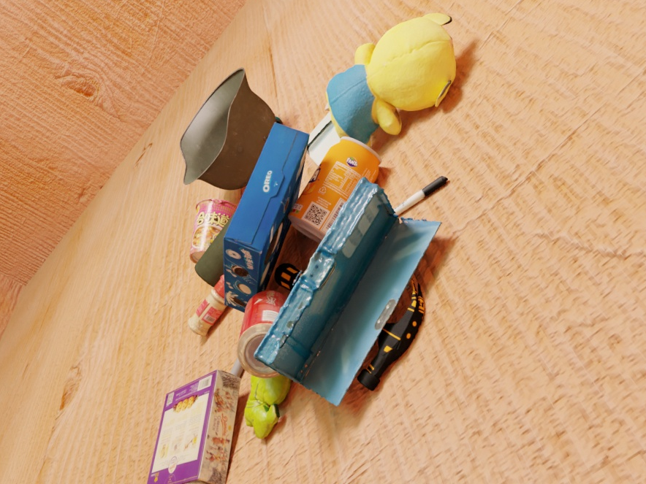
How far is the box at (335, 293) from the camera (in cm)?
72.5
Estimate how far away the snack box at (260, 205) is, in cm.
96.8
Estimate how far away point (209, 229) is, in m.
1.218
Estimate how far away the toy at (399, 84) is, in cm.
95.7
